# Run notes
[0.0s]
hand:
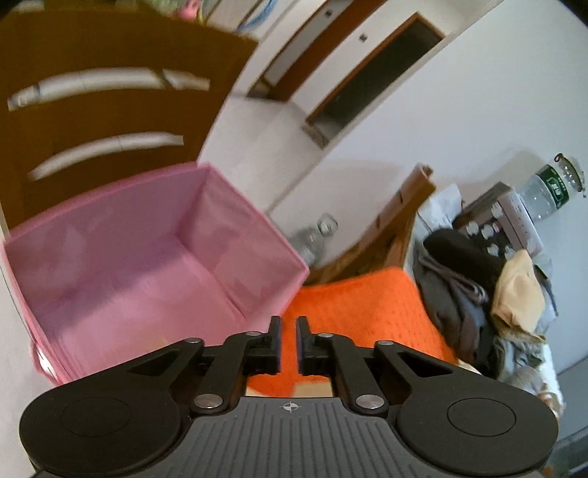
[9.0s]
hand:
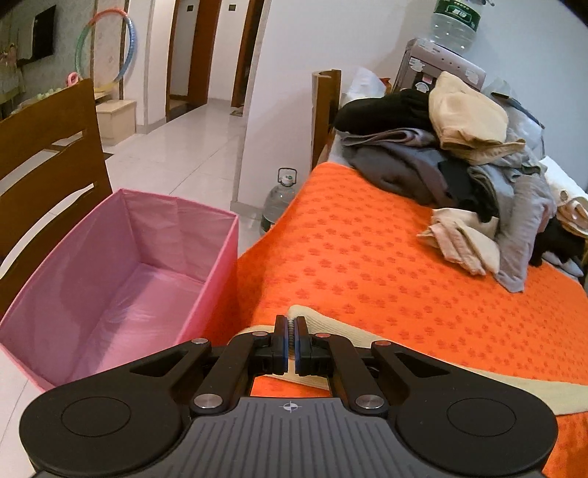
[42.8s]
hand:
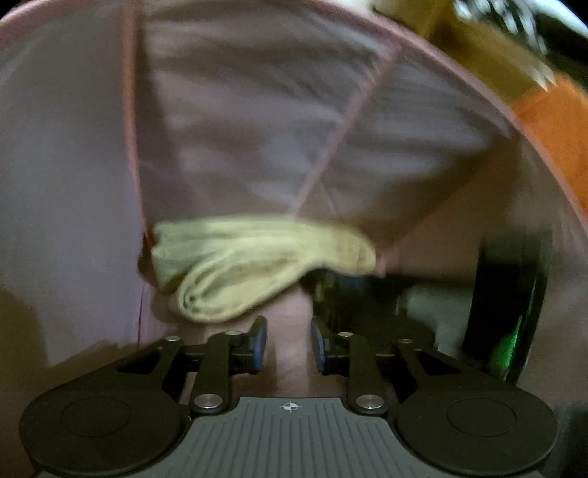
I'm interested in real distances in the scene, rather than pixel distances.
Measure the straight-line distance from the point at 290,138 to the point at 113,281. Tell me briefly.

Approximately 149 millimetres.

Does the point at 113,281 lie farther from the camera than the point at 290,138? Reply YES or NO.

NO

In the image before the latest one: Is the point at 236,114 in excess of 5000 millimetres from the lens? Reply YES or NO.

NO

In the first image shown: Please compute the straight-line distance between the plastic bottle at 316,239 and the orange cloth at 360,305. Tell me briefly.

864 millimetres or so.

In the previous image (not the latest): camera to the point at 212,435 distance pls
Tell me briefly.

Estimated at 48 millimetres.

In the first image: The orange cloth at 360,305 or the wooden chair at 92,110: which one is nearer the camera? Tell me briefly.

The wooden chair, by the look of it.

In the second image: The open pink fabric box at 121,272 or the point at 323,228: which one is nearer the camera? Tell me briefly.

Going with the point at 323,228.

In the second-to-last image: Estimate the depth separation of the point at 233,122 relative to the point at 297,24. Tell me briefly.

Around 1775 millimetres, I think.

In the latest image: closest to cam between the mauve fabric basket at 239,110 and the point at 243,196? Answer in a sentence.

The mauve fabric basket at 239,110 is closest.

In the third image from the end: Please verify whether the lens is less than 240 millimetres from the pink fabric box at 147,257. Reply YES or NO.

NO

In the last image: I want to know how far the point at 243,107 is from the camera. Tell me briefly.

151 millimetres or so.

